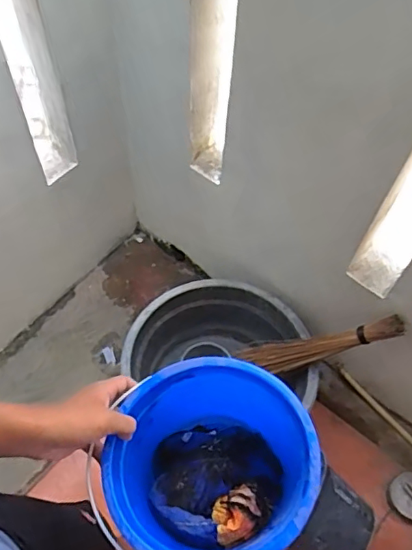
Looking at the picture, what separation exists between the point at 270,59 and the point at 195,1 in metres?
0.224

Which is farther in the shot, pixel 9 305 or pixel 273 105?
pixel 9 305

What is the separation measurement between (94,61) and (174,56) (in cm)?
19.5

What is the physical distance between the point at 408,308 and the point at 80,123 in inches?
36.87

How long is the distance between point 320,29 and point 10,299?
1074 millimetres

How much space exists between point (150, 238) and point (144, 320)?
49.1cm

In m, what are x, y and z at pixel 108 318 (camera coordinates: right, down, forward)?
(-0.333, 0.149, 1.822)

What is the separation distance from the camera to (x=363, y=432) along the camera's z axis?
162.6 centimetres

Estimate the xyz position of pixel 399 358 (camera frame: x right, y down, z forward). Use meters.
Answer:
(0.526, 0.232, 1.497)

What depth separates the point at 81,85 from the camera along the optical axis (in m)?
1.381

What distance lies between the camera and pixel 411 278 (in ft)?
4.116

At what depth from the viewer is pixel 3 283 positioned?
1.512m

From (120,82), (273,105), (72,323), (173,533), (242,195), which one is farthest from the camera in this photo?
(72,323)

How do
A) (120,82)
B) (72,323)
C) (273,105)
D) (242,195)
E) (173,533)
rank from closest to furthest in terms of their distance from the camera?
(173,533) → (273,105) → (120,82) → (242,195) → (72,323)

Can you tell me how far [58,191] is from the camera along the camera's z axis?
1.543 meters

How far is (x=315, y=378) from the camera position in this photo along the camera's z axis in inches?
58.29

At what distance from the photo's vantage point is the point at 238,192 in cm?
155.2

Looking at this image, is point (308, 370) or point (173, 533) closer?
point (173, 533)

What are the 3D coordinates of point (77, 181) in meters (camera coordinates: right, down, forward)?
(-0.378, -0.270, 1.596)

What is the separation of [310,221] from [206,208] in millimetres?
389

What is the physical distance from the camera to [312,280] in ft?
4.893

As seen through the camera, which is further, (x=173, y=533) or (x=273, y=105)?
(x=273, y=105)

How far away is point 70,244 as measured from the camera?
1.727m
